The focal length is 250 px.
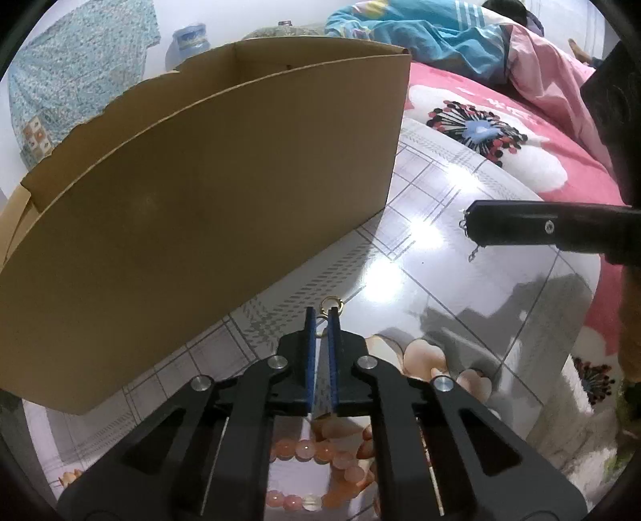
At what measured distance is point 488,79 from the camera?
0.330 meters

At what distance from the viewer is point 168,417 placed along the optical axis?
4.8 cm

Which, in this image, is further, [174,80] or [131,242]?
[174,80]

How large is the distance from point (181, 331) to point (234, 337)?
0.099 feet

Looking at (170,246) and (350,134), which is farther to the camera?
(350,134)

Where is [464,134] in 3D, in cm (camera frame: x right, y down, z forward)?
(14.7, -12.7, 20.0)

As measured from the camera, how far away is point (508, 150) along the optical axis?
180 mm

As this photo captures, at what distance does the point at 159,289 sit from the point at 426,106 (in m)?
0.301

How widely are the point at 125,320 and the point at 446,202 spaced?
209 mm

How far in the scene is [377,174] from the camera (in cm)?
13.4

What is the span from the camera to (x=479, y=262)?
137mm

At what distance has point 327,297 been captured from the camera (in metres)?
0.133

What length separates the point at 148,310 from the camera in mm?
87

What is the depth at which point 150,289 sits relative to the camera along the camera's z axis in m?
0.081

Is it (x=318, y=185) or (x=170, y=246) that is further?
(x=318, y=185)

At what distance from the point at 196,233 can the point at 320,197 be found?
0.060 metres

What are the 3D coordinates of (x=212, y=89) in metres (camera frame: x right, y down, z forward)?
(-0.116, -0.179, 0.199)

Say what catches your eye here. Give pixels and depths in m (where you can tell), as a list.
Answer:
- pink bead bracelet (304, 448)
- glossy table (461, 288): 0.130 m
- thin silver chain (466, 232)
- small gold ring (331, 304)
- open cardboard box (200, 191): 0.071 m
